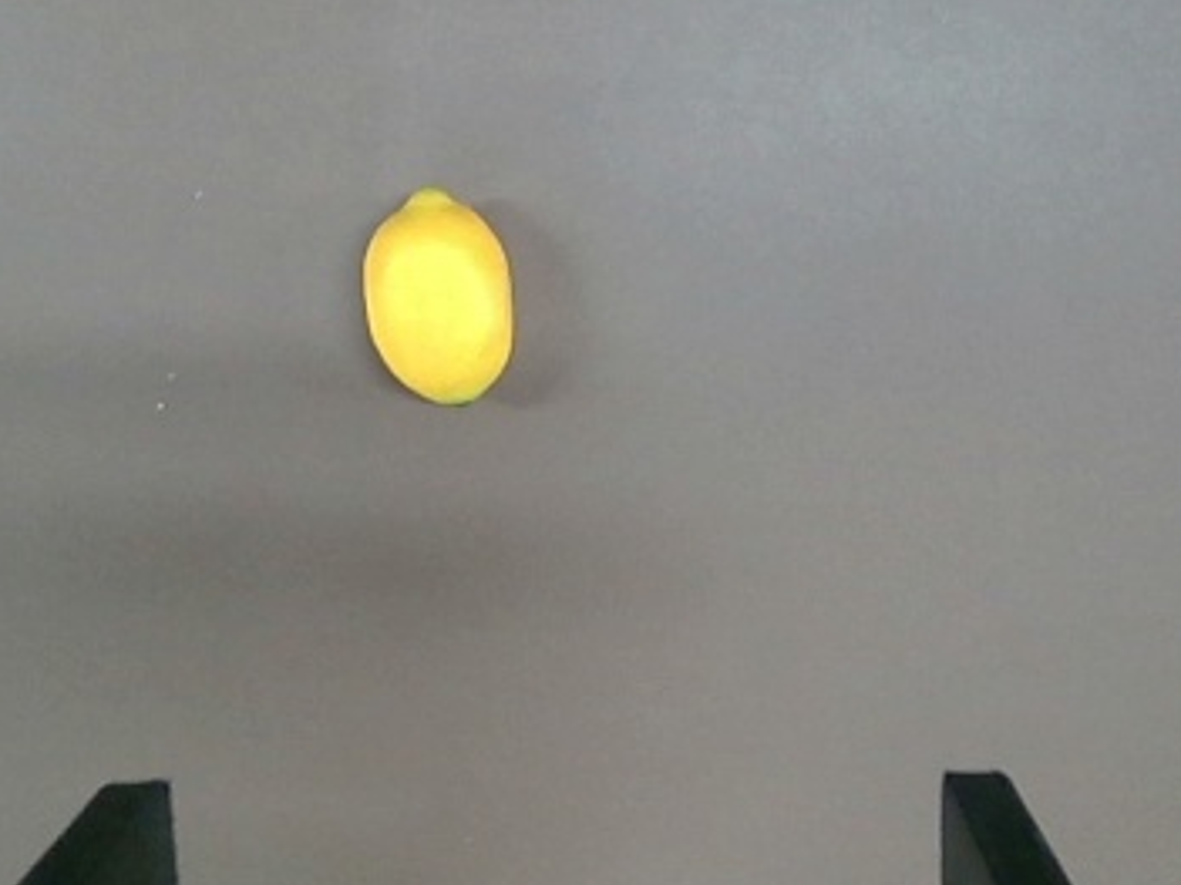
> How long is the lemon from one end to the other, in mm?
My estimate is 88 millimeters.
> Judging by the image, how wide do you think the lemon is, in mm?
Around 60 millimeters, I'd say.
